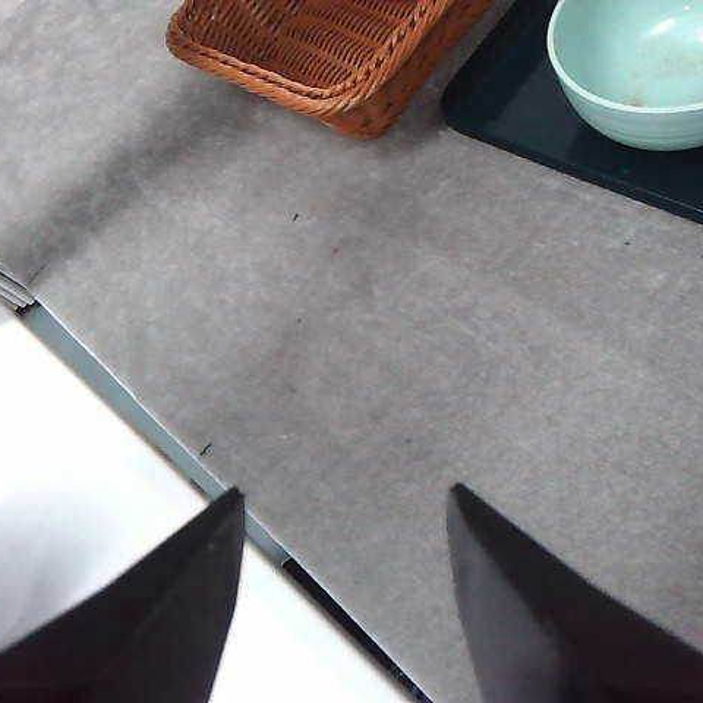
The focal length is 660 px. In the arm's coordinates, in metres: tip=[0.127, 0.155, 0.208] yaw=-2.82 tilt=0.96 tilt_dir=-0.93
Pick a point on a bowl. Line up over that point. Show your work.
Bowl: pixel (668, 75)
Where the gripper would land: (527, 631)
Gap right in the image ≈ 0.112 m
Gap up in the image ≈ 0.273 m
Image right, in the arm's axes = (cos(yaw), sin(yaw)) = (cos(-2.82), sin(-2.82)) = (-0.949, -0.316)
Image up, in the arm's axes = (-sin(yaw), cos(yaw)) = (0.316, -0.949)
Move = gap right * image right + gap up * image up = 0.112 * (-0.949, -0.316) + 0.273 * (0.316, -0.949) = (-0.020, -0.294) m
Target = tip + move = (0.127, 0.155) + (-0.020, -0.294) = (0.107, -0.139) m
Distance to move = sqrt((-0.020)^2 + (-0.294)^2) = 0.295 m
Already lined up (within 0.02 m)? 0.295 >= 0.02, so no
